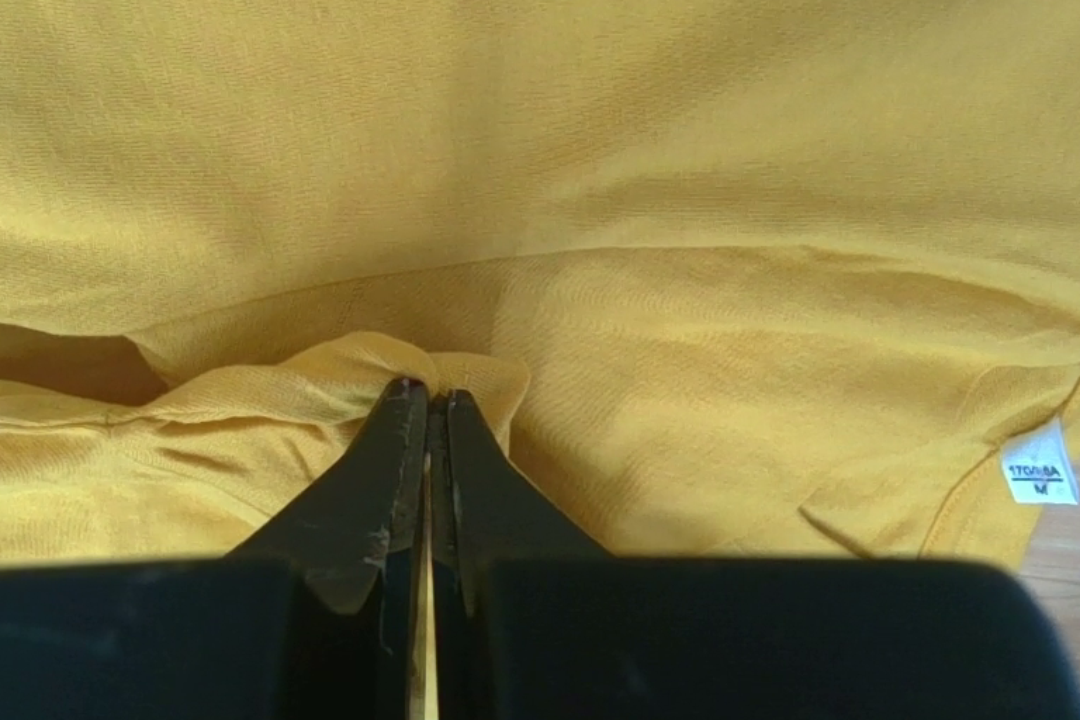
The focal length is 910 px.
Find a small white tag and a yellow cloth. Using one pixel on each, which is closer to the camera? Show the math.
Small white tag: pixel (1037, 459), depth ~ 20.5 cm
Yellow cloth: pixel (779, 111), depth ~ 15.7 cm
Comparison: 15.7 < 20.5
Closer: yellow cloth
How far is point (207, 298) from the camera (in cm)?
17.0
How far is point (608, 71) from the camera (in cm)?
15.2
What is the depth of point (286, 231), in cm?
16.5
